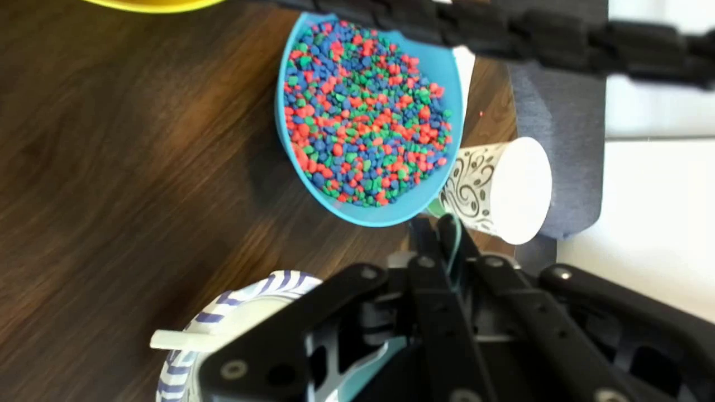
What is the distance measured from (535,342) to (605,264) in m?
1.635

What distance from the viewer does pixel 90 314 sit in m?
0.249

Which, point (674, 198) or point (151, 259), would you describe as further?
point (674, 198)

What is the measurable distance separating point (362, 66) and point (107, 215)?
0.710ft

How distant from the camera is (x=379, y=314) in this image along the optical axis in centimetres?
12.0

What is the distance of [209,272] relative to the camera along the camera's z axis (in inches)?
11.52

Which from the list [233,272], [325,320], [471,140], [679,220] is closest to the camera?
[325,320]

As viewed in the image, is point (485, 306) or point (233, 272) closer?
point (485, 306)

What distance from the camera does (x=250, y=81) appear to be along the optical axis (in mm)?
297

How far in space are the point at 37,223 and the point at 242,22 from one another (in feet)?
0.588

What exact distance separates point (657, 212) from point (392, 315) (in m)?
1.617

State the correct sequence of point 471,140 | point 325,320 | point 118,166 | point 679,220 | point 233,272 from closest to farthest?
1. point 325,320
2. point 118,166
3. point 233,272
4. point 471,140
5. point 679,220

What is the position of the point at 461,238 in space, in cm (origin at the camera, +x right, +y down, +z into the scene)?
(3.6, 1.3, 14.7)

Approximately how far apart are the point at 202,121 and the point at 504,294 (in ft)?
0.784

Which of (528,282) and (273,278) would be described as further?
(273,278)

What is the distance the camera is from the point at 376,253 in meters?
0.393

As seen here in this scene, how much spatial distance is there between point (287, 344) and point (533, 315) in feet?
0.185

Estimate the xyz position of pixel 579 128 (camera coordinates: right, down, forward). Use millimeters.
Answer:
(765, -259, 1435)

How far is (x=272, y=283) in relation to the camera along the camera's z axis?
28.3 centimetres

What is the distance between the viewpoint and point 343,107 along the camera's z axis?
318 mm

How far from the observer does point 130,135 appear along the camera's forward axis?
0.829ft

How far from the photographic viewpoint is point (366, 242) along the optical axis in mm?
383

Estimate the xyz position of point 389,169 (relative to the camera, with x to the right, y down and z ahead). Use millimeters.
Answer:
(22, -26, 324)
